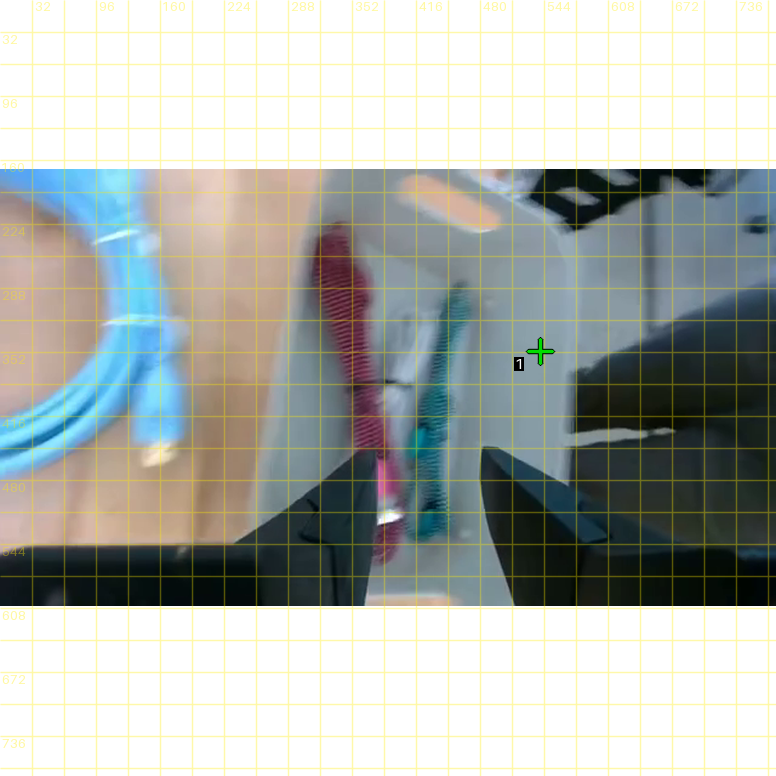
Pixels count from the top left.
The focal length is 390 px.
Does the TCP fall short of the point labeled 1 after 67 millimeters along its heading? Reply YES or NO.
YES

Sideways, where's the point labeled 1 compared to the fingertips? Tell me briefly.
Maybe 70 millimeters right.

